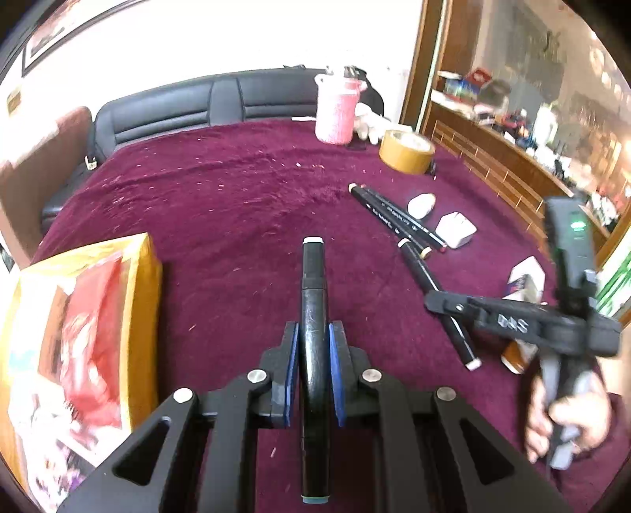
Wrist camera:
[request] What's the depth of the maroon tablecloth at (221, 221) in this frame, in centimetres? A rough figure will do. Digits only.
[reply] 27
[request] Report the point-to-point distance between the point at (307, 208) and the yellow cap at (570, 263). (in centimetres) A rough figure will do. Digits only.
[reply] no yellow cap in this image
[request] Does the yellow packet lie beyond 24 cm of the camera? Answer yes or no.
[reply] no
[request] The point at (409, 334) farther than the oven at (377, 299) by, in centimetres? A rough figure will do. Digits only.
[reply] not visible
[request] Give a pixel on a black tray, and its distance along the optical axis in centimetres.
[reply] not in frame
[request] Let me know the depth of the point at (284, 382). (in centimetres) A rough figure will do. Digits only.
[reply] 7
